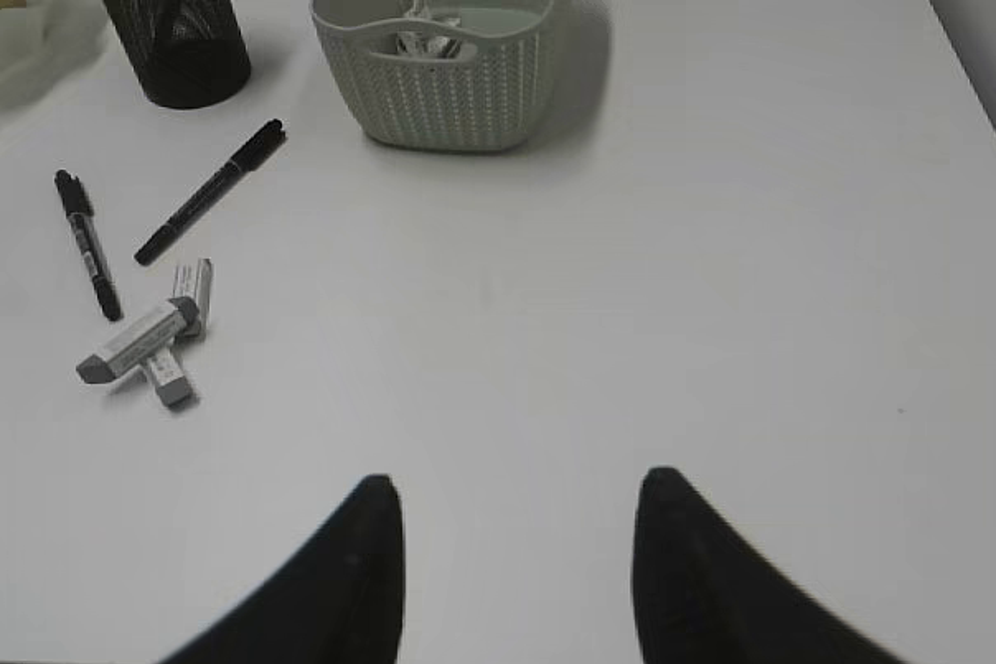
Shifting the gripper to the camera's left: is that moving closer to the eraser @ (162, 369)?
yes
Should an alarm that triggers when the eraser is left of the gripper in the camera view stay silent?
no
